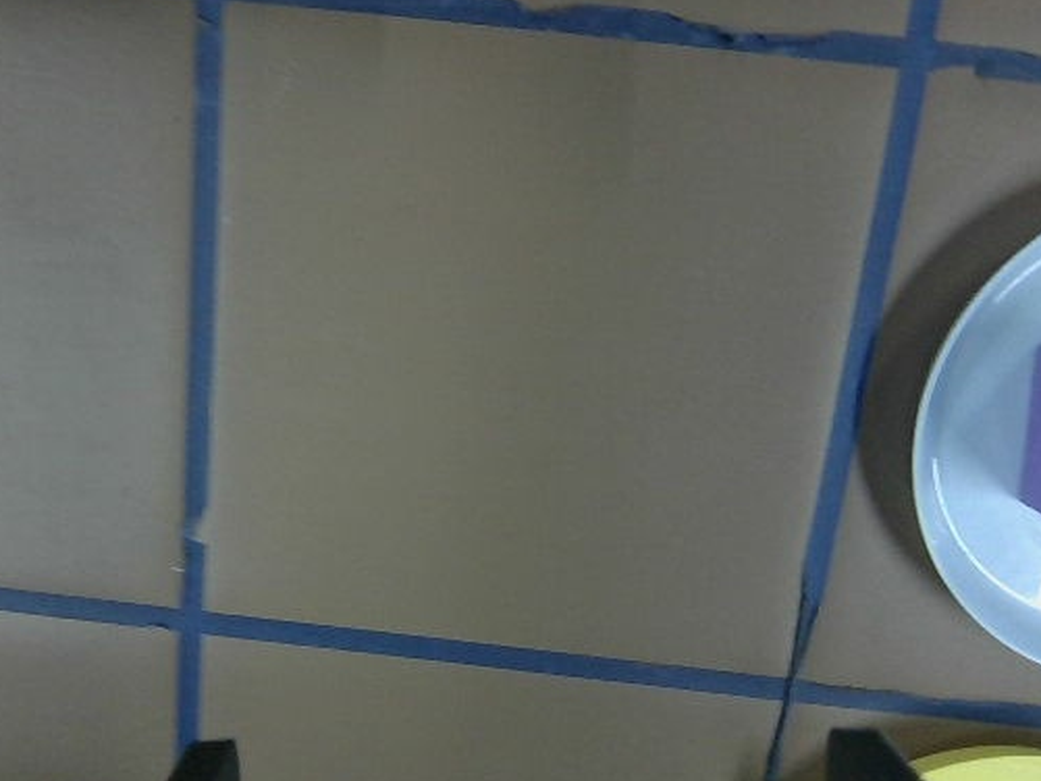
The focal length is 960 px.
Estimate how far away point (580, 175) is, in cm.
35.3
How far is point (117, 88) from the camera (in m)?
0.35
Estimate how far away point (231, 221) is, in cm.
36.2
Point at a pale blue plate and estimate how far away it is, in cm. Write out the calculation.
Position in the image: (1025, 578)
Opposite edges: (1013, 258), (1013, 647)
Span in the image = 647 − 258 = 389 px
True span ≈ 15.4 cm
Distance = focal length × true span / span in the image = 960 × 15.4 / 389 = 38.0 cm
